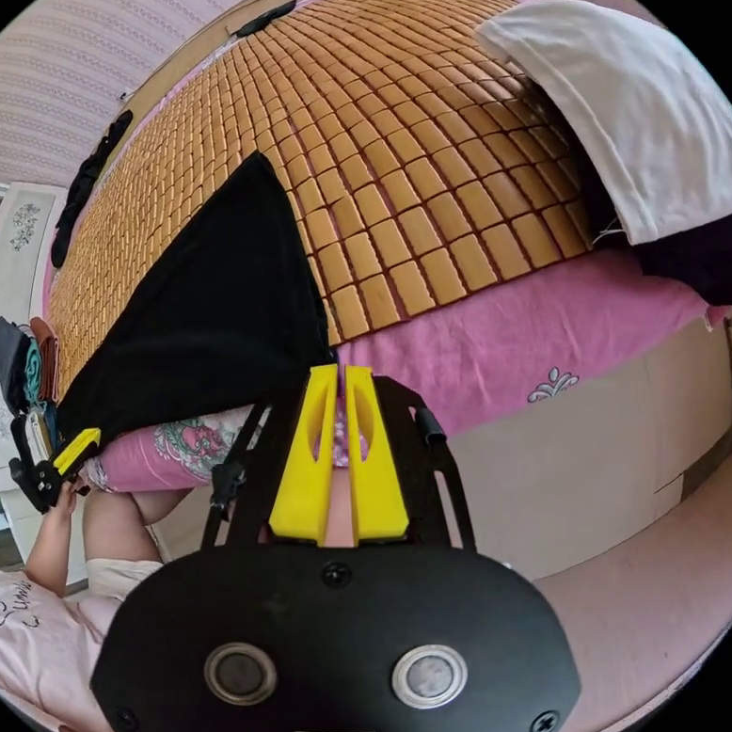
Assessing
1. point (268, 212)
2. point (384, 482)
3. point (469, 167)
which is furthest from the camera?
point (268, 212)

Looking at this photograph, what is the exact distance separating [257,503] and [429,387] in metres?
0.137

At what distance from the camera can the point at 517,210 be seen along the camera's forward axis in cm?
14.7

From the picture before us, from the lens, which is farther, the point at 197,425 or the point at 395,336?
the point at 197,425

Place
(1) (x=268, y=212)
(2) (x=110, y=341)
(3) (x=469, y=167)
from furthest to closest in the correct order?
(2) (x=110, y=341) → (1) (x=268, y=212) → (3) (x=469, y=167)

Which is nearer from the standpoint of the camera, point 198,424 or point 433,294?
point 433,294

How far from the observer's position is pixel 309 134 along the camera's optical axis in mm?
198

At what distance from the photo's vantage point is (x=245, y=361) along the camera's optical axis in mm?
213

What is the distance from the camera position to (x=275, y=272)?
20.3 cm

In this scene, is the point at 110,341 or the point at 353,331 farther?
the point at 110,341

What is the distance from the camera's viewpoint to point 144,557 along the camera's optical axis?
0.347 metres

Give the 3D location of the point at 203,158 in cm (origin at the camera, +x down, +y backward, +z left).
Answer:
(-29.8, -25.8, 22.1)

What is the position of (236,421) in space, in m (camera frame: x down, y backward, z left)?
(0.053, -0.225, 0.121)

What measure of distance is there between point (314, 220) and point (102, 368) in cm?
45.9

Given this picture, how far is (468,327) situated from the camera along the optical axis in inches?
6.49

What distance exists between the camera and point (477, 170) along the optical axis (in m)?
0.153

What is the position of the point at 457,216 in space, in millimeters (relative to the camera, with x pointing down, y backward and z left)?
(-102, -161, -65)

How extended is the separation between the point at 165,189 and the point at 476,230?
17.64 inches

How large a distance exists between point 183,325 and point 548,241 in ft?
1.099

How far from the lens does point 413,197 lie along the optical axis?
0.558ft

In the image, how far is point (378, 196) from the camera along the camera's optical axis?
0.179 meters

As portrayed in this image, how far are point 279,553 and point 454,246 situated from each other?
185 mm

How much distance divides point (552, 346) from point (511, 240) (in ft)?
0.244
